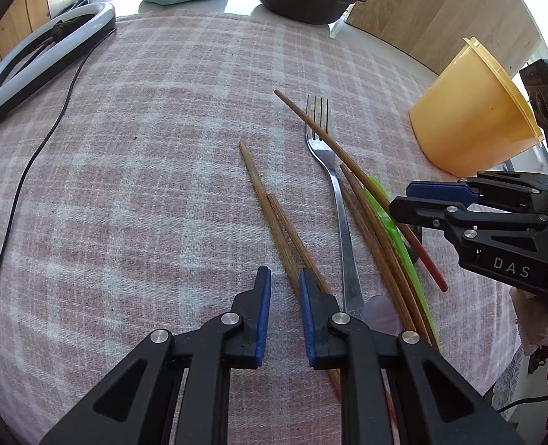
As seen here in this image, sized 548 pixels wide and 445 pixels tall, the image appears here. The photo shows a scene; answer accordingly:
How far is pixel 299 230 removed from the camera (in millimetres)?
145

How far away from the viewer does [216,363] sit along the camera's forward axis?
2.13 inches

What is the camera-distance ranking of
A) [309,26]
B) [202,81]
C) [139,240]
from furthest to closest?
[309,26]
[202,81]
[139,240]

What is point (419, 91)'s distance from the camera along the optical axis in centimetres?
27.9

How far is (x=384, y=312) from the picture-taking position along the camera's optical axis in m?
0.14

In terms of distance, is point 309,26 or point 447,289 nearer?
point 447,289

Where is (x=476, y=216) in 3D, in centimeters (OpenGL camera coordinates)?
(10.8, 0.2, -8.7)

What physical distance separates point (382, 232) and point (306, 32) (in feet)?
0.96

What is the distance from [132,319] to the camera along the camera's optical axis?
0.10 m

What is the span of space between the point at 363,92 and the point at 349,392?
0.891 ft

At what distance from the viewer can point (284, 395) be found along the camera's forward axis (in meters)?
0.11

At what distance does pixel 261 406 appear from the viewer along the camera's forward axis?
10.4 cm

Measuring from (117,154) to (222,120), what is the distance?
0.08 meters

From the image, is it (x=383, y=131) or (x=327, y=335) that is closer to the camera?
(x=327, y=335)

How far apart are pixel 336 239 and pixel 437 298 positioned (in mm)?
120

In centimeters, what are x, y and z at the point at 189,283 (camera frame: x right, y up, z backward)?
(-4.7, -3.4, -11.8)

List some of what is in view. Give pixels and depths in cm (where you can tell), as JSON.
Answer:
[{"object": "ring light", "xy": [43, 51]}, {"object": "green plastic utensil", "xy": [389, 223], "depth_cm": 15.8}, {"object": "metal fork", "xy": [331, 175], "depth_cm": 16.3}, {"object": "yellow plastic tub", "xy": [475, 118]}, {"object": "pink checked cloth", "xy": [151, 167], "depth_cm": 13.1}]

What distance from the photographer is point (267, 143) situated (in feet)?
0.52
